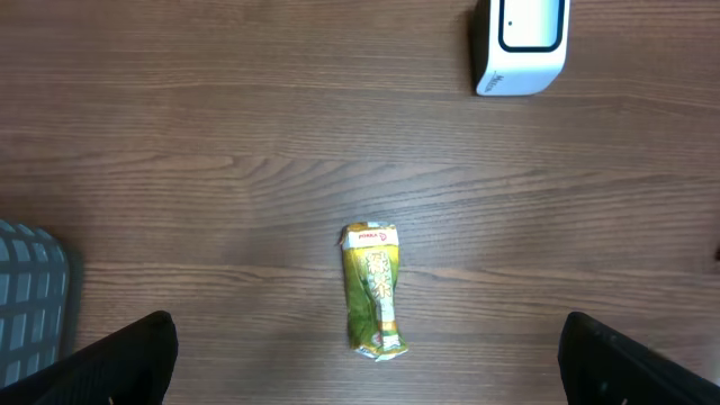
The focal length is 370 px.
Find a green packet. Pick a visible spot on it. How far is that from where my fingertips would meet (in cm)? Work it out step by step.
Where the fingertips would meet: pixel (358, 333), depth ≈ 9.5 cm
Green packet: pixel (371, 248), depth ≈ 37.0 cm
Ahead = object depth − fingertip depth = 37.0 − 9.5 = 27.5 cm
Right of the fingertips ≈ 1.1 cm
Down from the fingertips ≈ 1.1 cm
Total distance = √(ahead² + right² + down²) = √(27.5² + 1.1² + 1.1²) = 27.5 cm
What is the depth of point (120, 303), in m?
0.386
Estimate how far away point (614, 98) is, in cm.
46.4
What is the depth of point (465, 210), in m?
0.428
